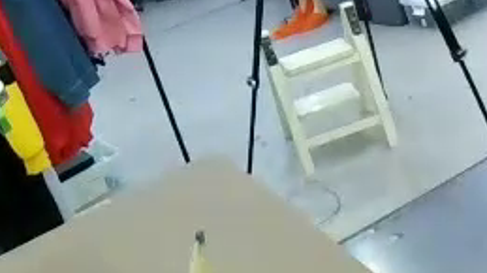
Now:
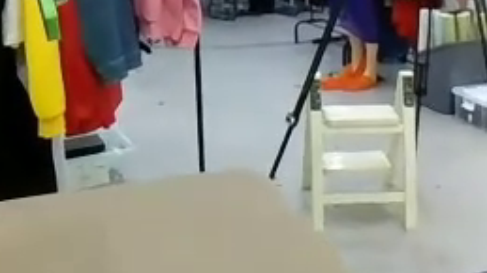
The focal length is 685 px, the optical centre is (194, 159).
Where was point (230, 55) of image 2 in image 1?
[183, 34]
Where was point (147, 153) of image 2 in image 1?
[133, 154]
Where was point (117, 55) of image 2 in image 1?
[74, 80]
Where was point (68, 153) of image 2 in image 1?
[61, 176]
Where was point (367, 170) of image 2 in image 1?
[339, 104]
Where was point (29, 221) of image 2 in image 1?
[40, 259]
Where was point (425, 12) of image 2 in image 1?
out of view
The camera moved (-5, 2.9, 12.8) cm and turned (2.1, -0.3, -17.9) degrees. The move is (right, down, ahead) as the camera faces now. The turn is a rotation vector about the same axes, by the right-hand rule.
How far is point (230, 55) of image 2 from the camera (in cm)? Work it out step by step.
Match in image 1: (183, 34)
Lens distortion: small
Without the rotation = (183, 34) rotated by (-2.1, 0.3, 17.9) degrees = (221, 63)
Parallax in x = 221 - 230 = -9 px, too small to triangulate
Depth ≈ 546.0 cm
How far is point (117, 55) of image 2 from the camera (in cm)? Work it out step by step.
Match in image 1: (74, 80)
Lens distortion: small
Without the rotation = (74, 80) rotated by (-2.1, 0.3, 17.9) degrees = (104, 73)
Parallax in y = 73 - 55 = 18 px
Pixels from centre = 73 - 159 = -86 px
Depth = (focal length · move down - pixels from centre · move ahead) / parallax = (685 · 2.9 - (-86) · 12.8) / 18 = (1986.5 - (-1100.8)) / 18 = 3087.3 / 18 = 171.5 cm
